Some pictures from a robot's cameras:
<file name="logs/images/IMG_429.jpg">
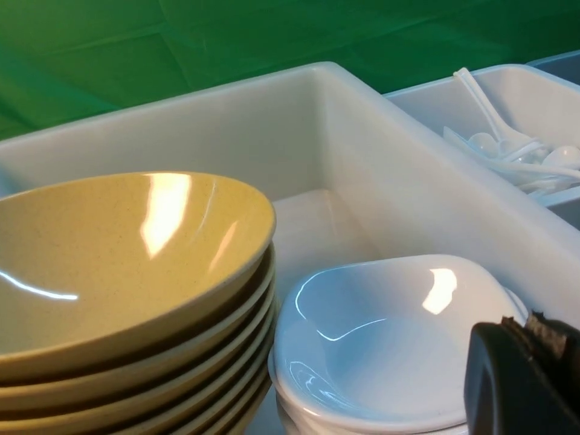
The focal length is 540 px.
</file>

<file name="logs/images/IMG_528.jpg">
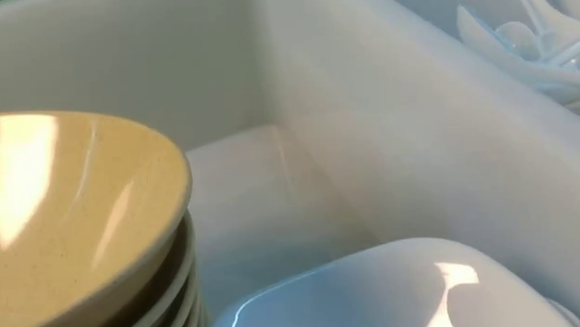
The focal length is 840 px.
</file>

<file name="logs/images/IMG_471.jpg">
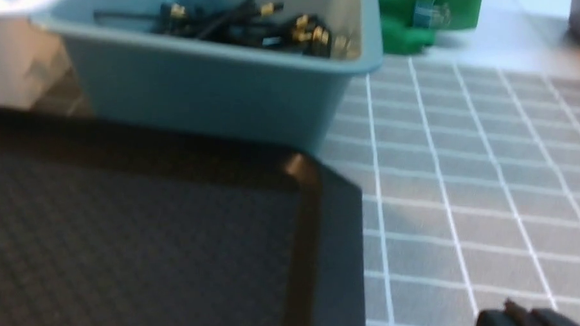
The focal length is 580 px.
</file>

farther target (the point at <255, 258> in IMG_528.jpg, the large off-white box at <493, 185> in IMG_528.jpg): the point at <255, 258> in IMG_528.jpg
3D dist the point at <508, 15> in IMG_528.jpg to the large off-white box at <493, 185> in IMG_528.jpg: 355 millimetres
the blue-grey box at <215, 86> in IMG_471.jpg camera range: 386 millimetres
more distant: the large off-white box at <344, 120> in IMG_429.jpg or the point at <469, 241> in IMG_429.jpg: the large off-white box at <344, 120> in IMG_429.jpg
